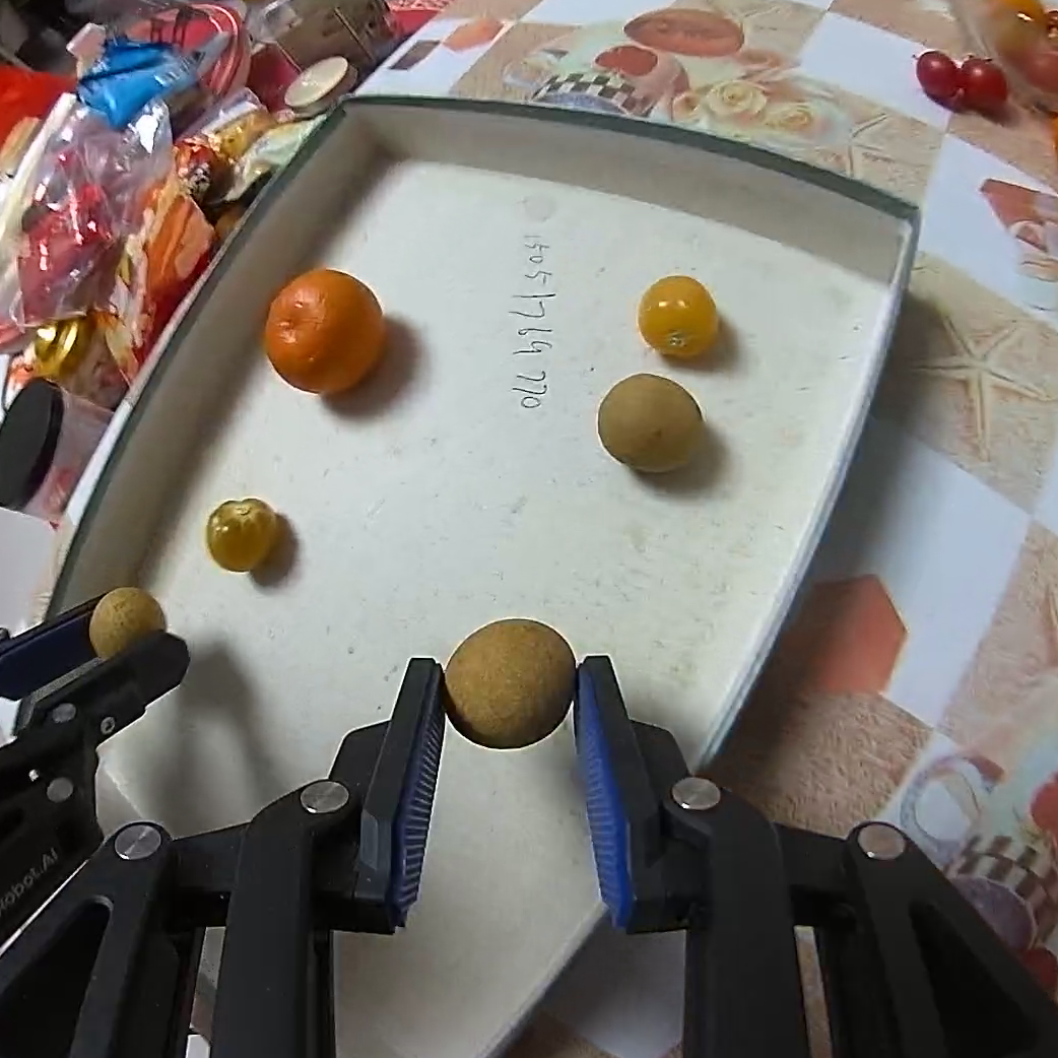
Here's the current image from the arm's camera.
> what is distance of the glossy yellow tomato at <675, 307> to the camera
The distance between the lens and the glossy yellow tomato at <675, 307> is 149 millimeters.
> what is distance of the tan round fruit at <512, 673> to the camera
The distance between the lens and the tan round fruit at <512, 673> is 109 millimeters.
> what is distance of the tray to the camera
The distance between the lens and the tray is 176 millimeters.
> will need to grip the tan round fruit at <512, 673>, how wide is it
The width of the tan round fruit at <512, 673> is 24 millimeters.
